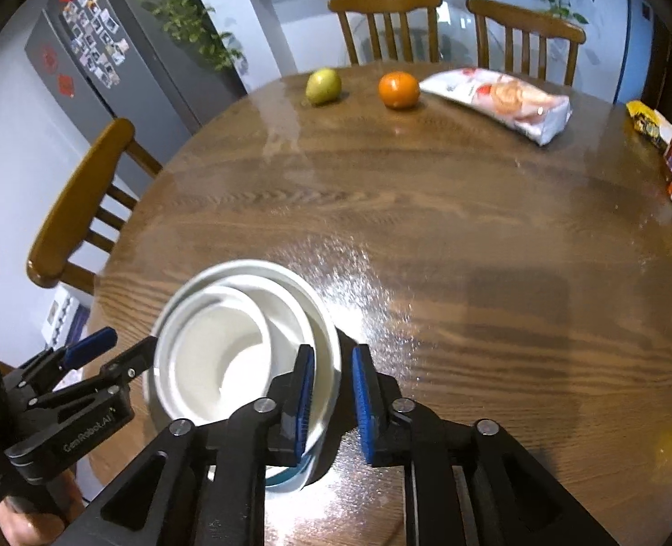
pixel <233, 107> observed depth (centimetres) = 51.2
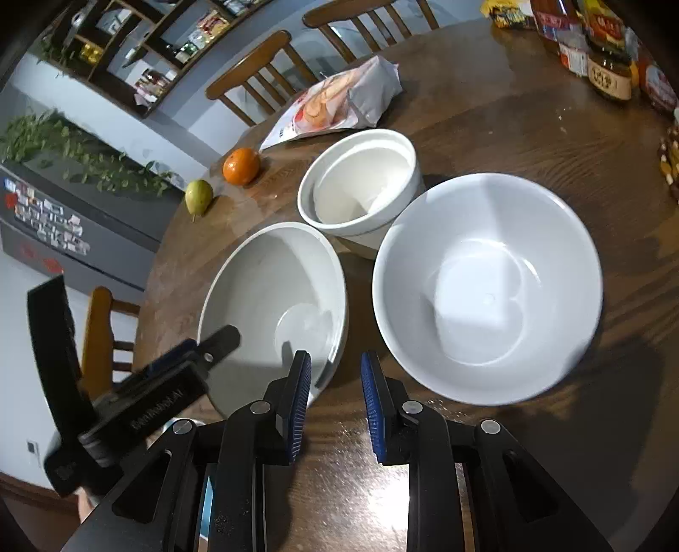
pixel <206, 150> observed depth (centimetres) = 119.6
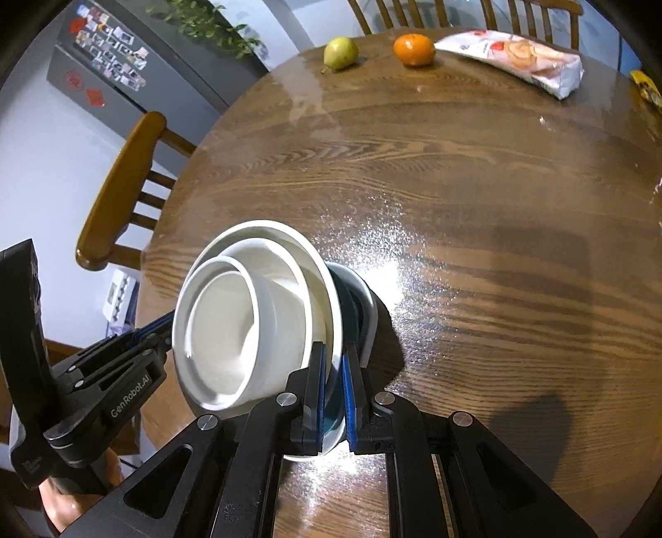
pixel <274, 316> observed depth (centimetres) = 12.0
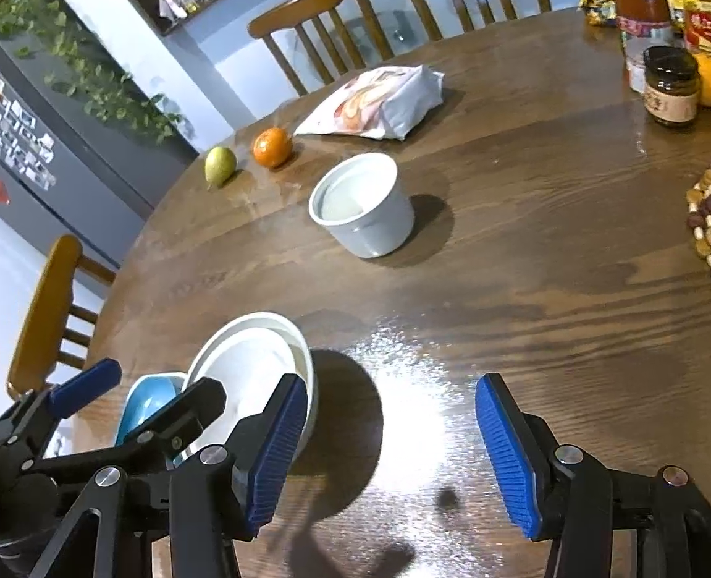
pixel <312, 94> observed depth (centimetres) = 66.0
